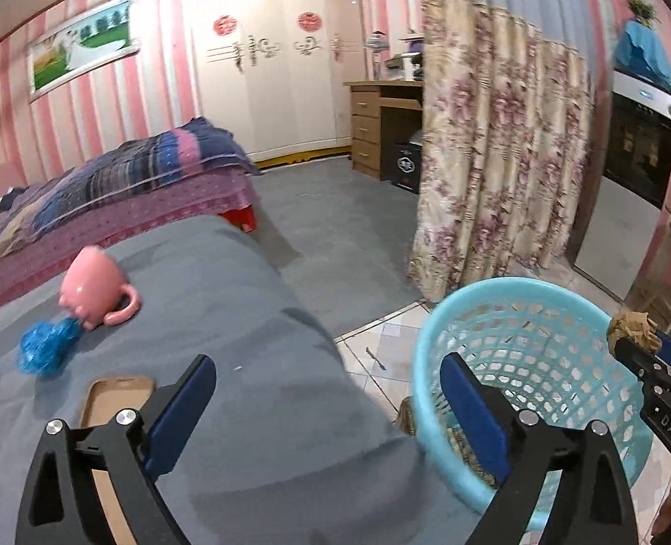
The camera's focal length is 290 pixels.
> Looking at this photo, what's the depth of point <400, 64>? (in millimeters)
It's 1752mm away.
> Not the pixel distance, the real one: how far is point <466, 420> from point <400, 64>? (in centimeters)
Roughly 237.5cm.
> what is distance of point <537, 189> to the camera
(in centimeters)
Estimated at 82.8cm.
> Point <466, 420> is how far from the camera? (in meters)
It's about 0.083m away.
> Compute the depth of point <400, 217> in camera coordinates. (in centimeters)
Point <400, 217> sits about 154.4cm away.
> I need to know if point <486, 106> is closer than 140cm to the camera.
yes
